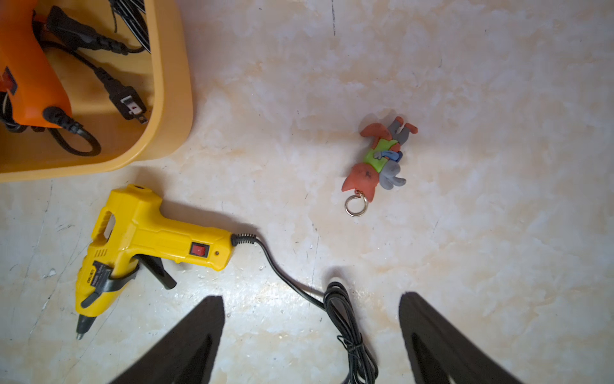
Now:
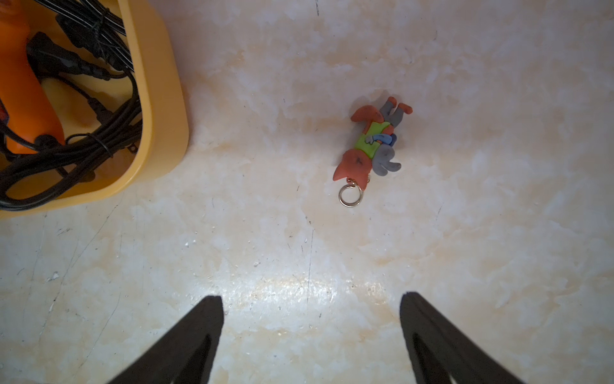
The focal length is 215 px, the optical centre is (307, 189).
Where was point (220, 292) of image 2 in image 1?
[223, 294]
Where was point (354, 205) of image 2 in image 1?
[359, 215]
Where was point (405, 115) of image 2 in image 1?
[410, 134]
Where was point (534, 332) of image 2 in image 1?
[516, 339]
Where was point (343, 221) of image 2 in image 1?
[348, 230]
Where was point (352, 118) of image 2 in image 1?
[361, 133]
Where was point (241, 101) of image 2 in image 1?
[256, 109]
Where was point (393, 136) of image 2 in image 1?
[400, 154]
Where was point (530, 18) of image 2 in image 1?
[522, 55]
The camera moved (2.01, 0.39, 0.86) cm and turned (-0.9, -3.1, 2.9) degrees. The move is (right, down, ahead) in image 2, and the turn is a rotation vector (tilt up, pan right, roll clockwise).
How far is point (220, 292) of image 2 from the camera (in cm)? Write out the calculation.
Match in image 1: (223, 294)
Lens distortion: small, but non-square pixels can throw off triangulation
Depth: about 21.8 cm
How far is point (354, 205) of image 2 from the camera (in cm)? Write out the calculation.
Match in image 1: (359, 215)
Lens distortion: small
Without the rotation = (359, 215) rotated by (0.9, 3.1, -2.9) degrees = (373, 209)
Disparity in x = 373 - 354 = 19 px
Pixels from centre = 373 - 307 = 66 px
Depth = (focal length * move right - pixels from centre * move ahead) / disparity = (215 * 2.01 - 66 * 0.86) / 19 = (432.15 - 56.76) / 19 = 375.39 / 19 = 19.8 cm
